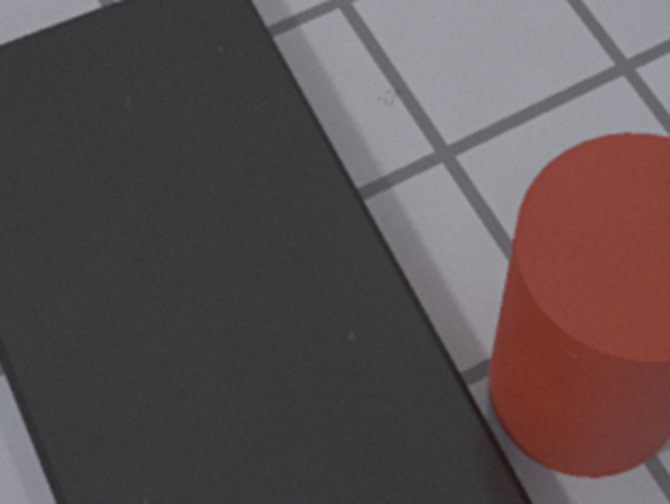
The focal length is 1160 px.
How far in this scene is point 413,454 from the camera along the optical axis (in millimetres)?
203

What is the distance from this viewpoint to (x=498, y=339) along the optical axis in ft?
0.635

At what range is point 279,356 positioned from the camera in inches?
8.38

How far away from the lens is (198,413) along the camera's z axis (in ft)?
0.684

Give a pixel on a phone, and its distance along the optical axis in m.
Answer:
(226, 379), 0.211 m

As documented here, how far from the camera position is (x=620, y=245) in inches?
6.48

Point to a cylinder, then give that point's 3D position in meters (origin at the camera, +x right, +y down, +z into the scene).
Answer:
[622,298], at (0.041, 0.007, 0.161)

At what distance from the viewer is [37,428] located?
209mm

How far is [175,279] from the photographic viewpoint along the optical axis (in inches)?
8.71
